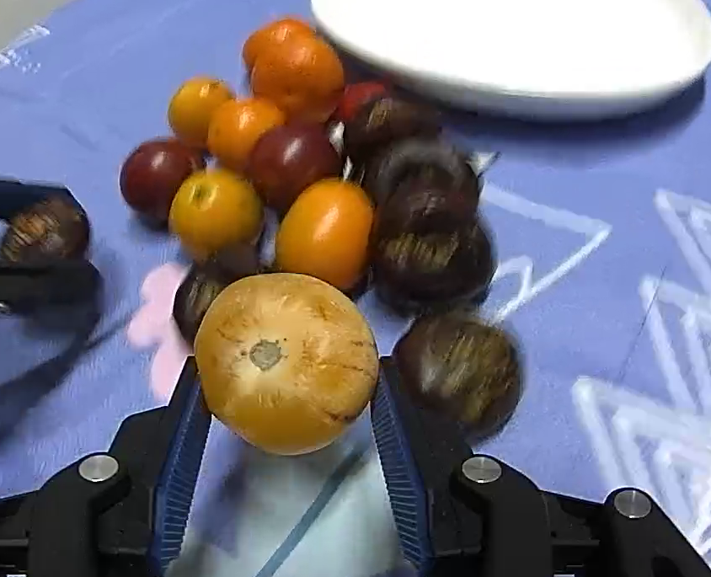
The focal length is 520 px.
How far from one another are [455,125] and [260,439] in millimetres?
188

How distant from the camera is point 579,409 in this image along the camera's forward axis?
0.497ft

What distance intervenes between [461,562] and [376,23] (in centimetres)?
30.8

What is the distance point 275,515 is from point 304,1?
354mm

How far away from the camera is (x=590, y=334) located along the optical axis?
0.167 m

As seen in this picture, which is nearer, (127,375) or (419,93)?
(127,375)

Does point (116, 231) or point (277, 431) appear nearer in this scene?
point (277, 431)

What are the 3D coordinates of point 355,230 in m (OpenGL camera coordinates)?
(0.000, 0.019, -0.172)

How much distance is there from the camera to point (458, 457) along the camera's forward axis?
8.5cm

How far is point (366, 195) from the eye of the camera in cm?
18.4

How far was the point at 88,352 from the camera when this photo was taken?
0.184 m

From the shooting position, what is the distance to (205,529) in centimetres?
14.0

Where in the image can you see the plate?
(512,21)

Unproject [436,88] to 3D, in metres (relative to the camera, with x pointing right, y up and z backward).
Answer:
(0.039, 0.089, -0.222)

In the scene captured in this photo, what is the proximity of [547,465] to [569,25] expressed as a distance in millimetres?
269

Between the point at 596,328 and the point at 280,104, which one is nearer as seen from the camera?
the point at 596,328

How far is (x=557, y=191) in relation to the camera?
208 mm

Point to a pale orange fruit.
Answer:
(284, 360)

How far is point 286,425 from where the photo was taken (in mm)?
101
